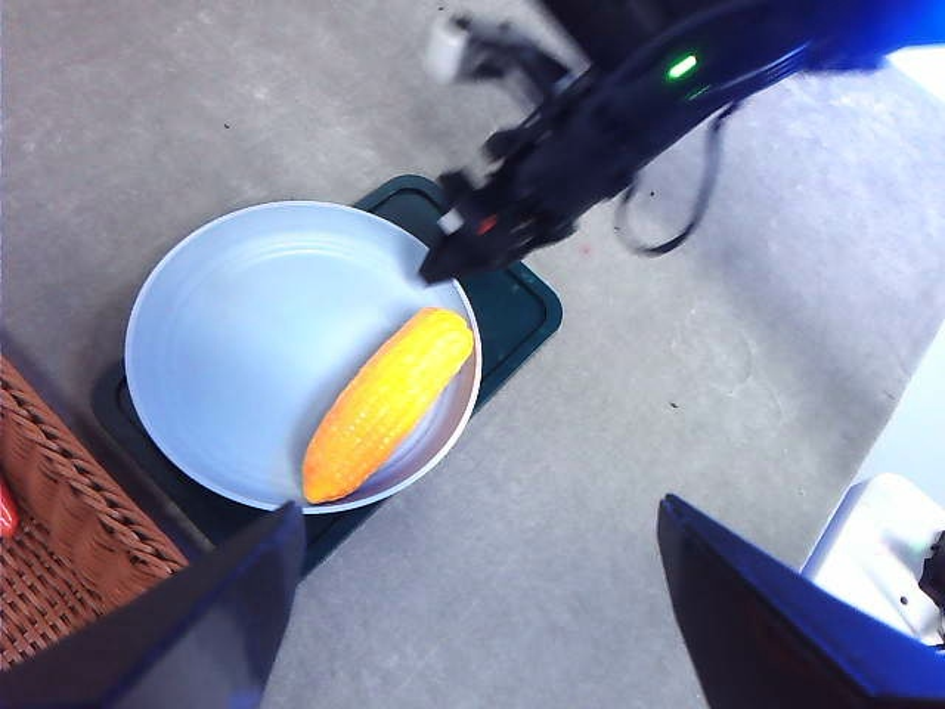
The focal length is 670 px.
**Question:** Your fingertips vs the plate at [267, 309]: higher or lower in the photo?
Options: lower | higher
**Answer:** lower

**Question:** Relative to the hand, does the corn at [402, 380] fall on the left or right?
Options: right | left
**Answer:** left

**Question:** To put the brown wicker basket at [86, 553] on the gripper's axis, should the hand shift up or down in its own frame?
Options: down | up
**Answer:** down

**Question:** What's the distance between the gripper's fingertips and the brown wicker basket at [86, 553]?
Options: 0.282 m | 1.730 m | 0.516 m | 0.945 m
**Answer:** 0.282 m

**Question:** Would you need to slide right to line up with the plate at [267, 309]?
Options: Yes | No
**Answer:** No

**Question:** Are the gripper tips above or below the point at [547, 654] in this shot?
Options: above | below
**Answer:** above

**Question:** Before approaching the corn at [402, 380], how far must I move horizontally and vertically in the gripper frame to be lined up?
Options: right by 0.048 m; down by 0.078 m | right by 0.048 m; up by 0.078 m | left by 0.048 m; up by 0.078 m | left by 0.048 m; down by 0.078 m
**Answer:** left by 0.048 m; down by 0.078 m

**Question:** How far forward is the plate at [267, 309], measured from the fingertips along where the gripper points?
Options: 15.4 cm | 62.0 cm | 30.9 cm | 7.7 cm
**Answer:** 30.9 cm

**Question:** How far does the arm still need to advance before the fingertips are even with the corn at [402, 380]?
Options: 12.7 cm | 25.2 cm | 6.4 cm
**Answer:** 25.2 cm

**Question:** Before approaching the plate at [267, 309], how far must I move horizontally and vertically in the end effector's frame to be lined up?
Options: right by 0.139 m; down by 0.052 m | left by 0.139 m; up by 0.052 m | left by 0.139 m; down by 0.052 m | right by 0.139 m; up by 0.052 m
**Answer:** left by 0.139 m; down by 0.052 m

